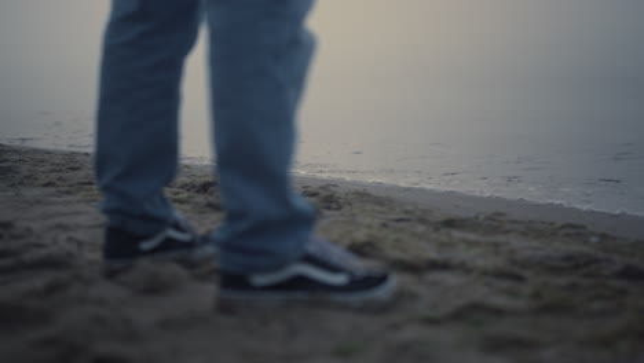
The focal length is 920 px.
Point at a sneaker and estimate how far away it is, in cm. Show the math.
Location: (311, 282)
Edge pixels: (219, 289), (394, 277)
Span in the image = √((394 - 219)² + (289 - 277)²) = 175 px
True span ≈ 28.6 cm
Depth = focal length × true span / span in the image = 920 × 28.6 / 175 = 150.4 cm
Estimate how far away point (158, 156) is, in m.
1.627
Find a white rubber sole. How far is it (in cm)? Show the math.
Location: (308, 299)
Edge pixels: (218, 303), (395, 293)
Span in the image = √((395 - 218)² + (303 - 293)²) = 177 px
True span ≈ 28.9 cm
Depth = focal length × true span / span in the image = 920 × 28.9 / 177 = 150.2 cm
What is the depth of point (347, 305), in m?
1.492
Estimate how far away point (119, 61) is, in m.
1.606
